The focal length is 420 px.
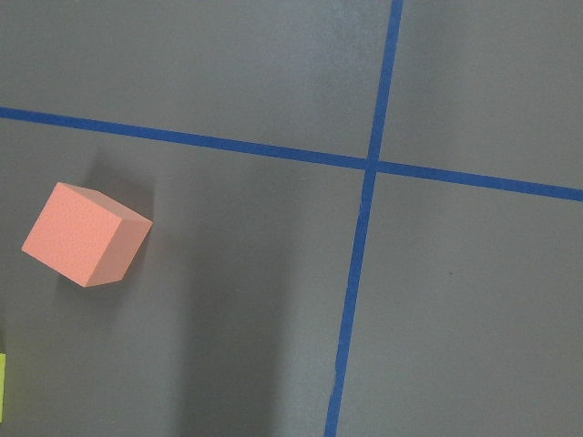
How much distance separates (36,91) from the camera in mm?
396

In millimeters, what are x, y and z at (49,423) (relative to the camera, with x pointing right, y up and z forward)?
(-221, -189, 381)

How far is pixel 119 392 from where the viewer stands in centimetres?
37.9

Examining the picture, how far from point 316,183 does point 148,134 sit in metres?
0.162

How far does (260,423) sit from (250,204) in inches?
7.66

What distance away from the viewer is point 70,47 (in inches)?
15.59

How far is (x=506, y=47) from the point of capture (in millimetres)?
372

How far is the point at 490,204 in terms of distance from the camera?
0.367m

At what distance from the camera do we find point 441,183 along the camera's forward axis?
0.371 meters

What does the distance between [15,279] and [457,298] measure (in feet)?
1.320

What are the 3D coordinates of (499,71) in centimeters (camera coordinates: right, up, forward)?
(18.4, 12.9, 37.2)

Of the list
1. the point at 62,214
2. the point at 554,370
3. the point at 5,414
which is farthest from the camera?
the point at 5,414

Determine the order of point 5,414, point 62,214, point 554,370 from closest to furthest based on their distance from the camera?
point 62,214 < point 554,370 < point 5,414

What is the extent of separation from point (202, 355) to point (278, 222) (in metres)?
0.137

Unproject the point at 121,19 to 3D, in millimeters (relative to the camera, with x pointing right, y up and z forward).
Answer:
(-160, 186, 394)

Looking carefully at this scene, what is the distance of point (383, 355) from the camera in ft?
1.205

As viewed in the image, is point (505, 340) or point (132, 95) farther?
point (132, 95)

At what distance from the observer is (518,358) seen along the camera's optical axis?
0.361 m

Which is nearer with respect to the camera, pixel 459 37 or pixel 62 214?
pixel 62 214

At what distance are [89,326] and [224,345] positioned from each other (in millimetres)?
126

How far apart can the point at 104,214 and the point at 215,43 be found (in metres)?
0.187

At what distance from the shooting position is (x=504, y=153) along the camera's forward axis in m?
0.369

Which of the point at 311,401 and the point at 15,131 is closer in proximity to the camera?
the point at 311,401
